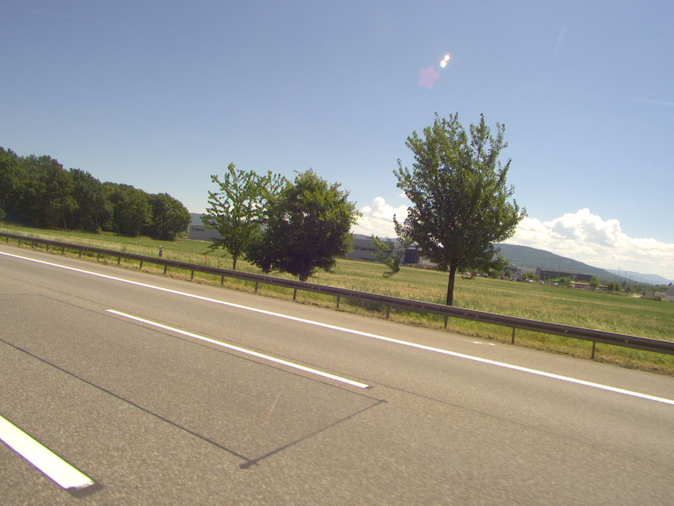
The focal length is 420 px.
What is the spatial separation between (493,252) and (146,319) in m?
14.7

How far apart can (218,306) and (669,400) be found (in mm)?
9889

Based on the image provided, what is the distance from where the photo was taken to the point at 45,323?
259 inches

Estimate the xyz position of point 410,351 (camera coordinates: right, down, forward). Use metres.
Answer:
(1.49, 1.91, 8.37)

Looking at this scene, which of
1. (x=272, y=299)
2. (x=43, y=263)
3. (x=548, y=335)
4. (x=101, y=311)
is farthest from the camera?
(x=43, y=263)

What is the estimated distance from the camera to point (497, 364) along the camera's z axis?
339 inches

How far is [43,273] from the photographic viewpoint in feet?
45.9

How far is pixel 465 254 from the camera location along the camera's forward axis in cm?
1727

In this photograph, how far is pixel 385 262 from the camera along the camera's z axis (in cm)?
1972

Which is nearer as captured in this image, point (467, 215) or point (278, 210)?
point (467, 215)

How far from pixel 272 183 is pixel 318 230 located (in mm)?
5324

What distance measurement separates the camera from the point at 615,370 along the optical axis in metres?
9.30

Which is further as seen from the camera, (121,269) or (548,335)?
(121,269)

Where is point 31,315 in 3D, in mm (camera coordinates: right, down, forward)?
(-5251, 1027, 7108)

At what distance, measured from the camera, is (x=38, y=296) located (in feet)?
29.9

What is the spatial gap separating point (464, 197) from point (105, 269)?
53.5 ft

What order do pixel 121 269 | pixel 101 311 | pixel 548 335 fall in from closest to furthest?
pixel 101 311 < pixel 548 335 < pixel 121 269

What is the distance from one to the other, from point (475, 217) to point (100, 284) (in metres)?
14.2

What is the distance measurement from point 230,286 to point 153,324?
1107 cm

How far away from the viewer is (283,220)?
25.0 meters

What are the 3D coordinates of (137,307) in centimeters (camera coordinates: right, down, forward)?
(-446, 118, 928)

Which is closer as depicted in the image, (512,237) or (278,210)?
(512,237)

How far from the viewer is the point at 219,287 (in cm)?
1713
